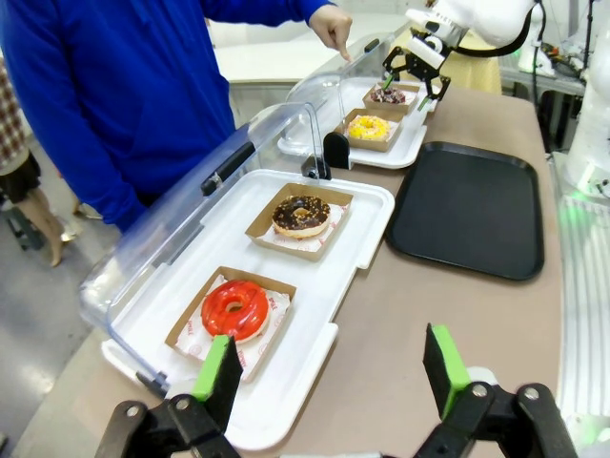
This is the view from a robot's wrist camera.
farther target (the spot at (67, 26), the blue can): Blue can not visible.
yellow-iced donut (x, y): (369, 127)
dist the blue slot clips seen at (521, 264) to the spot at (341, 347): Blue slot clips not visible.
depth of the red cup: Not in view.
black tray pixel: (472, 208)
